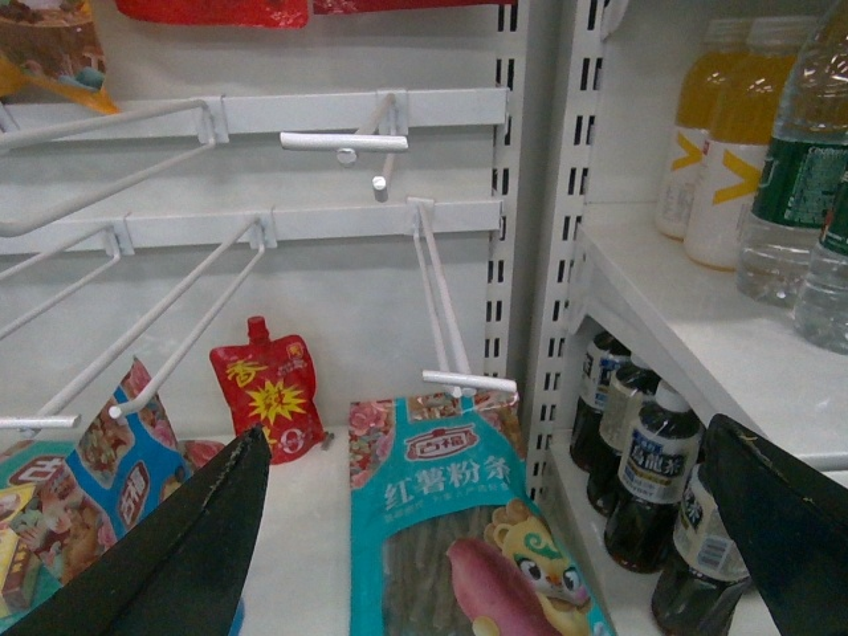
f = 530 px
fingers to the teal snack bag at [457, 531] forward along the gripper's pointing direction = 9.1 in
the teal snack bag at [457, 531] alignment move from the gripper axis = right: 0.4 in, down: 12.2 in
